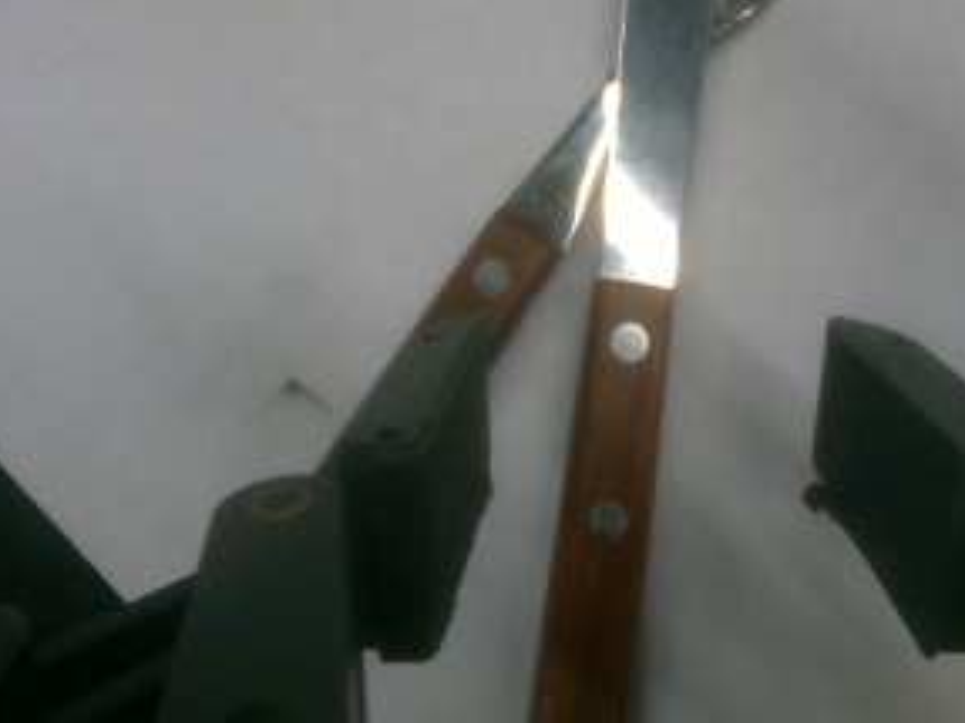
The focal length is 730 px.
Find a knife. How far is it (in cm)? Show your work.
Location: (606, 506)
Edge pixels: (589, 314), (669, 325)
Size in pixels = √((669 − 589)² + (325 − 314)²) = 81 px
True size ≈ 1.3 cm
Depth = focal length × true size / size in pixels = 730 × 1.3 / 81 = 11.7 cm
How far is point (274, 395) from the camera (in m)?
0.126
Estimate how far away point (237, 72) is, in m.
0.132
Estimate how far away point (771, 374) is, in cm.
12.2
